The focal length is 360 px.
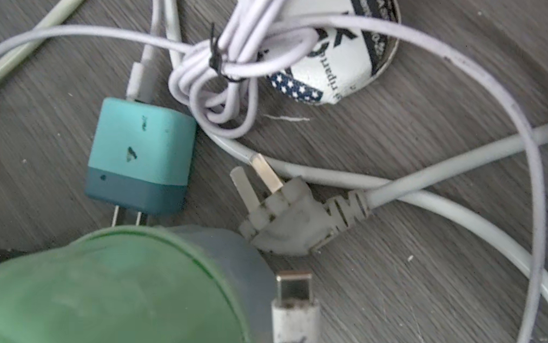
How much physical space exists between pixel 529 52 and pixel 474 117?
1.29 inches

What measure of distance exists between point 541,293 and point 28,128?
10.61 inches

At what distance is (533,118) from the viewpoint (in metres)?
0.14

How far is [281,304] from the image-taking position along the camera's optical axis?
0.08m

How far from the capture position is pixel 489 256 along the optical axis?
0.14 meters

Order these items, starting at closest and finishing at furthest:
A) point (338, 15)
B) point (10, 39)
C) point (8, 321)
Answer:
1. point (8, 321)
2. point (338, 15)
3. point (10, 39)

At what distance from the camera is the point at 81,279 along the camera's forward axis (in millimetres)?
92

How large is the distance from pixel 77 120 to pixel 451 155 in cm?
19.5

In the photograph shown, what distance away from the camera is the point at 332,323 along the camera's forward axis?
16.4cm

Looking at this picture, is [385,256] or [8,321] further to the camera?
[385,256]

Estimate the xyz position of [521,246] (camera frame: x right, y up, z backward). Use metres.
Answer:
(0.099, -0.028, -0.136)

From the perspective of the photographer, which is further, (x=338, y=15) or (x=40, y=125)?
(x=40, y=125)

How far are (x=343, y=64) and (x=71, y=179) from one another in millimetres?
163

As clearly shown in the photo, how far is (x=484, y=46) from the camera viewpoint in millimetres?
147

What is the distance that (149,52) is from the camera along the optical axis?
0.18 metres

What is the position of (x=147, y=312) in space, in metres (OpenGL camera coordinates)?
(-0.030, -0.033, -0.093)

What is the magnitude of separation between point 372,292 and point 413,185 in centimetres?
4.9

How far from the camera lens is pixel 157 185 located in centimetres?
16.5

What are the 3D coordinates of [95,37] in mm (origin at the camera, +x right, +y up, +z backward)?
(-97, 69, -210)

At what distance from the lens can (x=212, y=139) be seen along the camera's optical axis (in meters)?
0.18

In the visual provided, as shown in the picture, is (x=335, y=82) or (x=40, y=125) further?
(x=40, y=125)

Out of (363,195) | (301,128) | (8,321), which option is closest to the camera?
(8,321)
